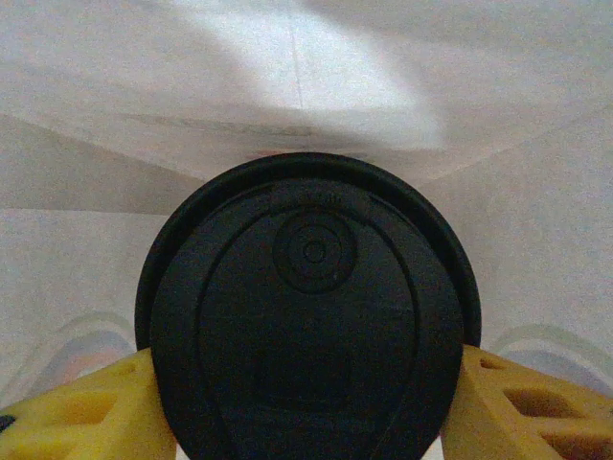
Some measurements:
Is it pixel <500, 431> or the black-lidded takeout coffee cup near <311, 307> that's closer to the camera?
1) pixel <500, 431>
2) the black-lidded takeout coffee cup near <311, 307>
1

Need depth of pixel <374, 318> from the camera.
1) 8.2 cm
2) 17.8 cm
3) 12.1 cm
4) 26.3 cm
1

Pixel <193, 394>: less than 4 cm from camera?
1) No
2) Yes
1

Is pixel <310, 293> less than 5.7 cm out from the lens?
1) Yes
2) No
2

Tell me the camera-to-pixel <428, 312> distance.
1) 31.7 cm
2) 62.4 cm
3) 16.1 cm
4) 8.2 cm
4

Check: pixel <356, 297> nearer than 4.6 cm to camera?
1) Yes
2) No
2

